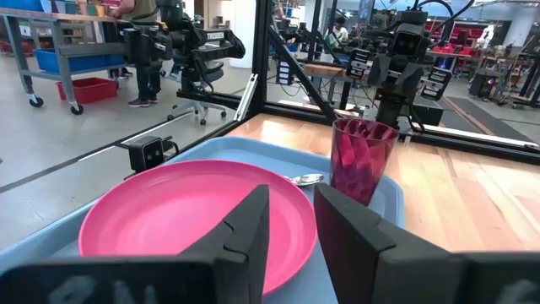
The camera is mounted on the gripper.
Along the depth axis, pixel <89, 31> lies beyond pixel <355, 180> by 2.903 m.
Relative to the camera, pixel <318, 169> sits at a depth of 0.497 m.
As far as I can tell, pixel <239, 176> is 0.400 m from the camera.
